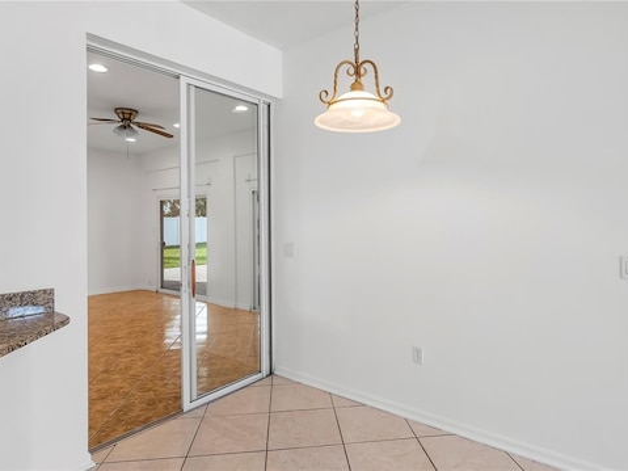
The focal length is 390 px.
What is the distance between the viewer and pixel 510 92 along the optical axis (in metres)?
2.28

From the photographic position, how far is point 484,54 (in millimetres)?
2380

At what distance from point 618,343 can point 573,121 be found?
1208mm

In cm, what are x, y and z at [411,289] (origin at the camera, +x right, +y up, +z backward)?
(69, -38, -272)

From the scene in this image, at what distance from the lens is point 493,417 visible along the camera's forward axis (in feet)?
7.76

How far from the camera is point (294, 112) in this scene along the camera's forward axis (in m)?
3.37

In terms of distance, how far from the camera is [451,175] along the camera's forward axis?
8.23 feet

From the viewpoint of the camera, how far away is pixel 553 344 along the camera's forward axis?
7.08 feet

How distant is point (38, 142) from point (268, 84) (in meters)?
1.80

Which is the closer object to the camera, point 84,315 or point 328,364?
point 84,315

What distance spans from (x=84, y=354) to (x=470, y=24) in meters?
3.05

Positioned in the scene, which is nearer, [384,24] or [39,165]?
[39,165]

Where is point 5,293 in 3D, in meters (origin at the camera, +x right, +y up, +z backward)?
(-1.50, -0.28, -1.96)

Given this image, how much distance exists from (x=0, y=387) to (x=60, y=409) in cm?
32

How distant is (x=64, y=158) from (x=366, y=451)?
241 centimetres

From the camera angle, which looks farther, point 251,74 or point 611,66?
point 251,74

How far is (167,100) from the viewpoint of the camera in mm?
4782

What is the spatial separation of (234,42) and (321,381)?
2.81 metres

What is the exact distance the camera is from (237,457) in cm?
231

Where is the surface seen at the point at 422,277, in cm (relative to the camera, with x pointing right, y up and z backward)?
(76, -29, -265)

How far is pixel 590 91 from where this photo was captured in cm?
202
